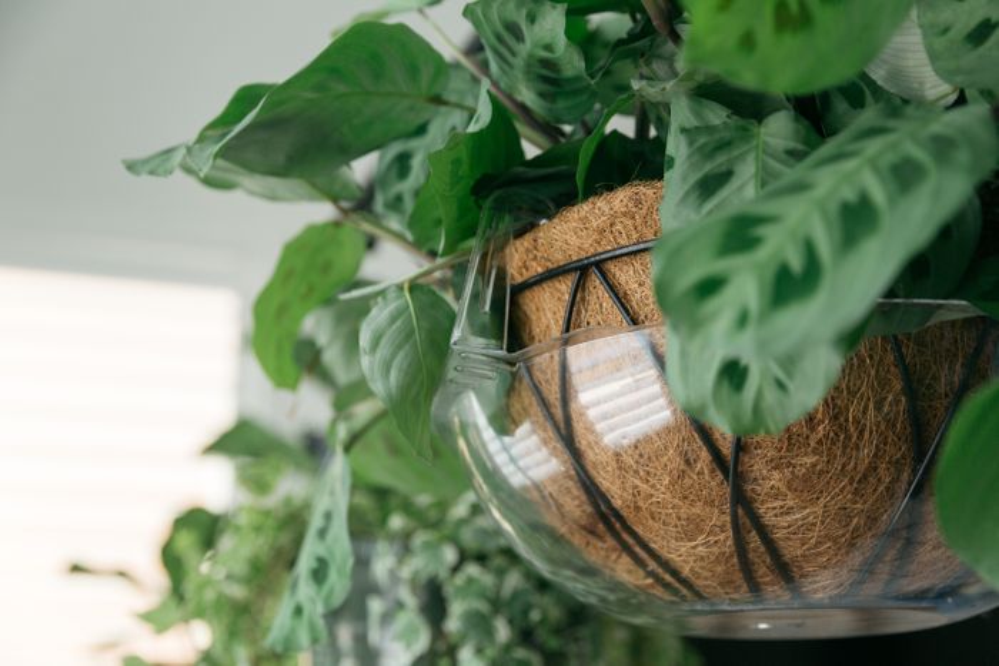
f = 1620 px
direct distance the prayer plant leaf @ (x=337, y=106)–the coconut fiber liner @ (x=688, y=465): 24.4 centimeters.
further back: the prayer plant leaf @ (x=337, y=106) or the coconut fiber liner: The prayer plant leaf.
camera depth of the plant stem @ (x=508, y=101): 80.8 centimeters.
